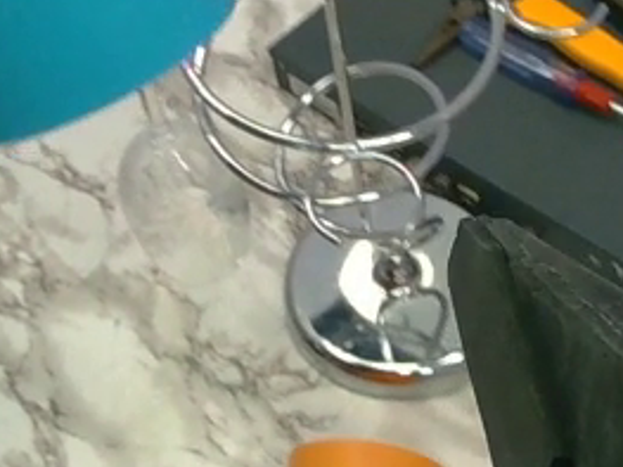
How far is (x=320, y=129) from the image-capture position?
2.298 ft

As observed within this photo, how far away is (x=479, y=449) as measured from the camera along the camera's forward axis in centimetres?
55.0

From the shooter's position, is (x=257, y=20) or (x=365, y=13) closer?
(x=365, y=13)

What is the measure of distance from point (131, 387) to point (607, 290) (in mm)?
514

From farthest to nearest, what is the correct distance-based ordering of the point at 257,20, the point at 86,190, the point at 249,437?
the point at 257,20 → the point at 86,190 → the point at 249,437

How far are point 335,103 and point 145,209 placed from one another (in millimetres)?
229

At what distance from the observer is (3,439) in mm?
589

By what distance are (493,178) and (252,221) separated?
0.17 metres

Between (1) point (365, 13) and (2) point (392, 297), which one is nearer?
(2) point (392, 297)

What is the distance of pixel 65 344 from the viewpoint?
24.47 inches

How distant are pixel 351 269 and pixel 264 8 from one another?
0.29 metres

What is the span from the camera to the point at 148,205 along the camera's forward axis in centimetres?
48.8

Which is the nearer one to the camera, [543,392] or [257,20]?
[543,392]

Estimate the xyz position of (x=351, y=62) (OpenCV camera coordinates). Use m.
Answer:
(0.029, -0.126, 0.677)

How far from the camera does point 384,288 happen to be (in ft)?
1.94

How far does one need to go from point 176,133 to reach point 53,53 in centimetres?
27.3

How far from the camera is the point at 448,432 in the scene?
0.56m

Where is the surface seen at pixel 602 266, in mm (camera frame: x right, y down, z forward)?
(173, 18, 574)

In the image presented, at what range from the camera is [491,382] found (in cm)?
14.3

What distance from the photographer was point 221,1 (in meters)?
0.23

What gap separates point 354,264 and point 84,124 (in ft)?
0.89

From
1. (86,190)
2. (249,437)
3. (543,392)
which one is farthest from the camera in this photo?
(86,190)

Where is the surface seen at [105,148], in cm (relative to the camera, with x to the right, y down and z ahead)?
(-16.2, -6.7, 71.7)
